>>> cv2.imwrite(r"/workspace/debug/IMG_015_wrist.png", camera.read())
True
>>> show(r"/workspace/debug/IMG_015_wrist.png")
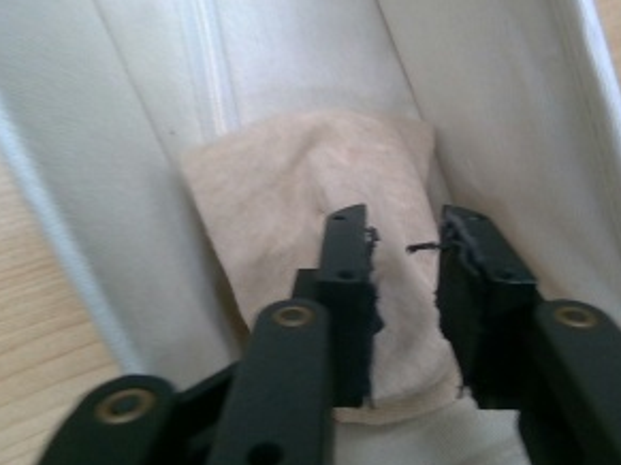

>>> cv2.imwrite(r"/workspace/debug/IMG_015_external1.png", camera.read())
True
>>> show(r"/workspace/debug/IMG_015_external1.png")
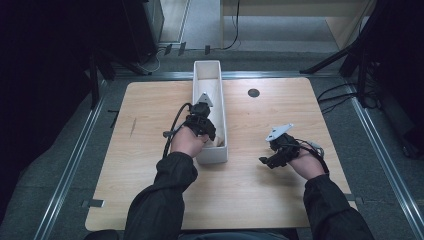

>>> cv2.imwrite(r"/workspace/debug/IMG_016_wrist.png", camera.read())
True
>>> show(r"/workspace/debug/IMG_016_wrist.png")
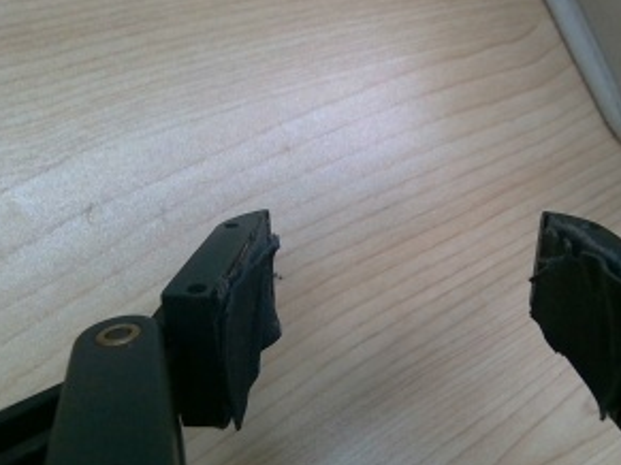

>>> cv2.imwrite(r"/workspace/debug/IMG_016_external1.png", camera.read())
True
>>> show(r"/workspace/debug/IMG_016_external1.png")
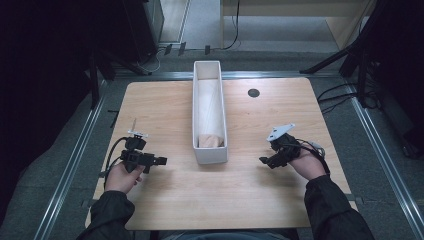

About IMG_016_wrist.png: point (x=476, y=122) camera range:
15 cm.
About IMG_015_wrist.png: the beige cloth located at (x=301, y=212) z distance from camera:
15 cm.
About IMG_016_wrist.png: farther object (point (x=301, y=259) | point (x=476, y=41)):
Point (x=476, y=41).
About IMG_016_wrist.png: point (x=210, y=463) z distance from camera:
12 cm.
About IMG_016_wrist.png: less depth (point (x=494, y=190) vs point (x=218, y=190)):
Point (x=218, y=190).
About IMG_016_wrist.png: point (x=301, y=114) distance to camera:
14 cm.
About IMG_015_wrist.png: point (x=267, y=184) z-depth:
16 cm.
